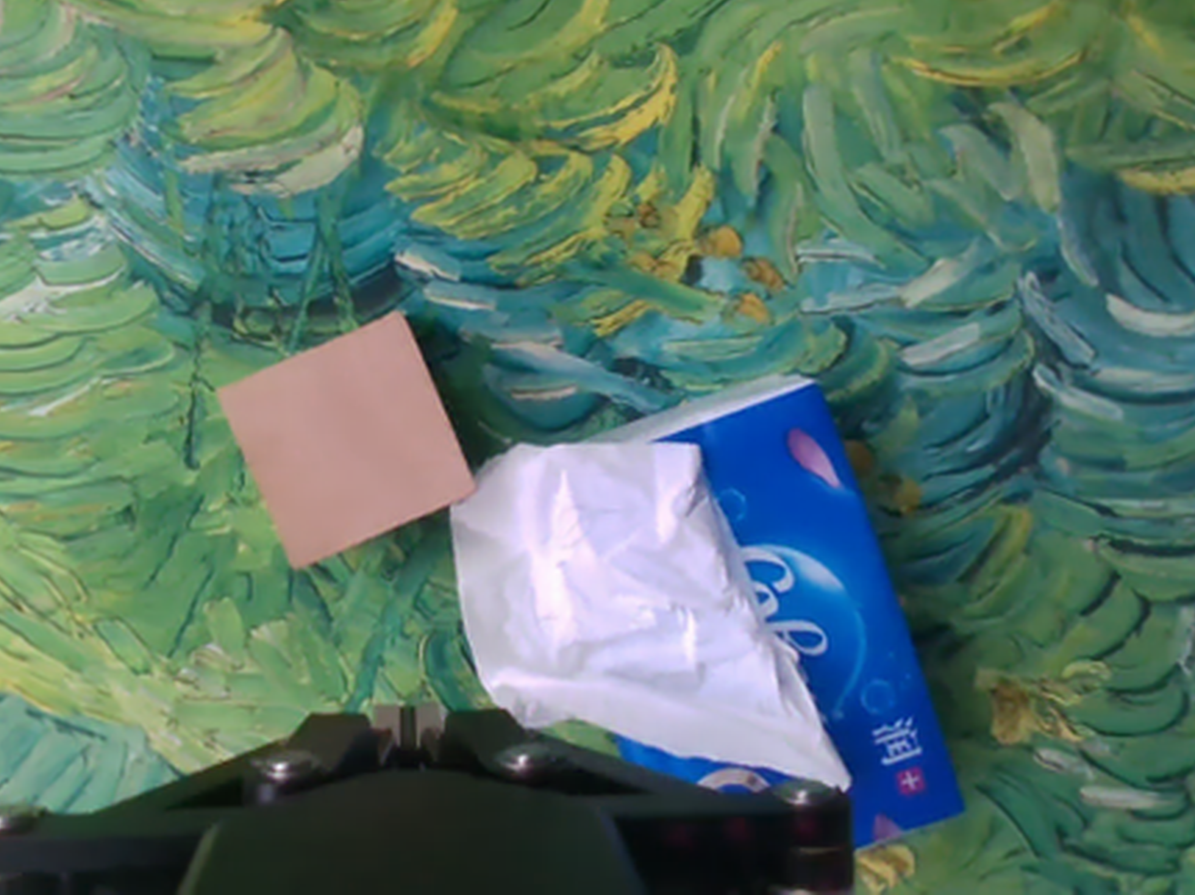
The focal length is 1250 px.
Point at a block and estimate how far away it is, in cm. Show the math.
Location: (340, 418)
Opposite edges: (256, 480), (440, 401)
Size in the image = sqrt((440 - 256)^2 + (480 - 401)^2) = 200 px
True size ≈ 5.9 cm
Distance from the camera = focal length * true size / size in the image = 1250 * 5.9 / 200 = 36.9 cm
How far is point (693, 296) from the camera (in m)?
0.422
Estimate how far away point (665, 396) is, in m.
0.424
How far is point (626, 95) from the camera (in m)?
0.419
